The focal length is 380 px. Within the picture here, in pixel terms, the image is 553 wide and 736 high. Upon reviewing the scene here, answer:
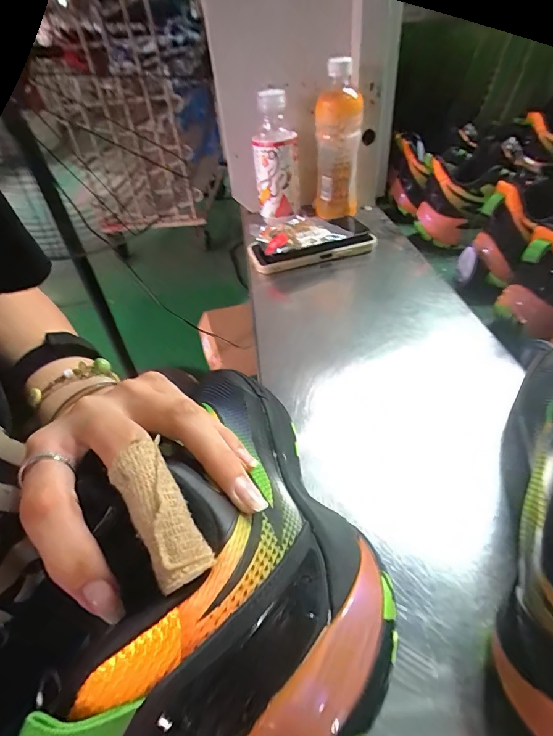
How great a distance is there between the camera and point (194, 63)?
2166 mm

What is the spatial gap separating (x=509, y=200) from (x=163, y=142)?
1712 millimetres

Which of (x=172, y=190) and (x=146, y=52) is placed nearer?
(x=146, y=52)

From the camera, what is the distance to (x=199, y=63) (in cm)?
213.6

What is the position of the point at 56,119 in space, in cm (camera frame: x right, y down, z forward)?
(-100.5, -113.7, 172.2)

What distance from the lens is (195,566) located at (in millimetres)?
118

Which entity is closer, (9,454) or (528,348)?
(9,454)

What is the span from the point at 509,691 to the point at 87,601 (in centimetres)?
17.6

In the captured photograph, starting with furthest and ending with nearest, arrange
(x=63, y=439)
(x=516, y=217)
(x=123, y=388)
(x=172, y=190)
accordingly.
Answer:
1. (x=172, y=190)
2. (x=516, y=217)
3. (x=123, y=388)
4. (x=63, y=439)

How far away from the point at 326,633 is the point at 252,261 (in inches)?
17.84

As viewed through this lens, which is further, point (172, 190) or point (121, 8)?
point (172, 190)

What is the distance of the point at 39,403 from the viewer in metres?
0.240

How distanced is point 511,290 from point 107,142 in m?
1.902

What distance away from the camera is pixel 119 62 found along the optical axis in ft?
4.923

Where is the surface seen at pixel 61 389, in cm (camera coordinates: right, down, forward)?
(-13.9, 1.4, 24.3)

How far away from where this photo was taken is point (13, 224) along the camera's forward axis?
0.228 meters

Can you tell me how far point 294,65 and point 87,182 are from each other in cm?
169.6

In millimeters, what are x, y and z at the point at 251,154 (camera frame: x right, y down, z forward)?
(-37, -318, 560)

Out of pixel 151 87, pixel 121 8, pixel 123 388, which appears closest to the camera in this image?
pixel 123 388

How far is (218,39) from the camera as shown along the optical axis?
488 millimetres

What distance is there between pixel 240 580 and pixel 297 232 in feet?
1.448

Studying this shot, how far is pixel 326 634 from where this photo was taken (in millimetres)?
130

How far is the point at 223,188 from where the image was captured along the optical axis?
8.135ft
